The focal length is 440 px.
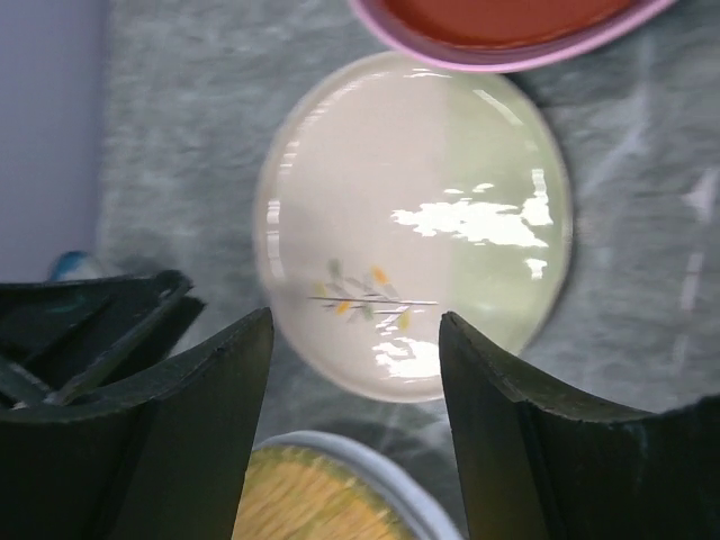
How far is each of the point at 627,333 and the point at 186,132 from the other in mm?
362

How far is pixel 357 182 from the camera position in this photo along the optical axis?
0.961ft

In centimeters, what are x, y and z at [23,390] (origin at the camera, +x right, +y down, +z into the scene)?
(-14.6, 5.2, 18.4)

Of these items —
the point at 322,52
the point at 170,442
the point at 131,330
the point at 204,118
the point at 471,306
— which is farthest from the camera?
the point at 204,118

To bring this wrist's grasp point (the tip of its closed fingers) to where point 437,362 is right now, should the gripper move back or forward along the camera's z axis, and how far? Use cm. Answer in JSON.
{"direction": "forward", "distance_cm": 11.7}

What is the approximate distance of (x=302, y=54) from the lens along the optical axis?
1.027ft

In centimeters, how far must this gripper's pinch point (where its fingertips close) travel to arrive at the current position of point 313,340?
17.5

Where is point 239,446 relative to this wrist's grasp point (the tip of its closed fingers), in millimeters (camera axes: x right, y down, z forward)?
(-28, 27, -36)

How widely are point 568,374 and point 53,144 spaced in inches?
20.26

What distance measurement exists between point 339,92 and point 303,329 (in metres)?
0.17

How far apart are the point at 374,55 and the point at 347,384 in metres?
0.22

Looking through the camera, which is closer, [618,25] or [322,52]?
[618,25]

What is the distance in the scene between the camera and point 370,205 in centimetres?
28.9

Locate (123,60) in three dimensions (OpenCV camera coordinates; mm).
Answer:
(-239, -203, 427)

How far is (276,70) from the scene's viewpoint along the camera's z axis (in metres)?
0.33

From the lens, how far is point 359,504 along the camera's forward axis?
9.52 inches

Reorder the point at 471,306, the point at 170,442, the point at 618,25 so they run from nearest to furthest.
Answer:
the point at 170,442
the point at 618,25
the point at 471,306

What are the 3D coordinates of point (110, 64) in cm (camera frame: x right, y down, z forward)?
(-25.8, -20.3, 43.7)

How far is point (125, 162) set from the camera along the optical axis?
1.408 feet

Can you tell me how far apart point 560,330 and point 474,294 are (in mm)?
50

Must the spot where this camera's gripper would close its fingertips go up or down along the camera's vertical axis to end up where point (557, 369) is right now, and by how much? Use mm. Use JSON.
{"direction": "down", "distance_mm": 36}

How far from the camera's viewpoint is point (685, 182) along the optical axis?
20.2 centimetres

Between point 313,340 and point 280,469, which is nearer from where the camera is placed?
point 280,469

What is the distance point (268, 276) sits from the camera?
337mm

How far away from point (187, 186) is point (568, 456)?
38.9 centimetres

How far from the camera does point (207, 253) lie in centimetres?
37.2

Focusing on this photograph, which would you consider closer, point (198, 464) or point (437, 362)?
point (198, 464)
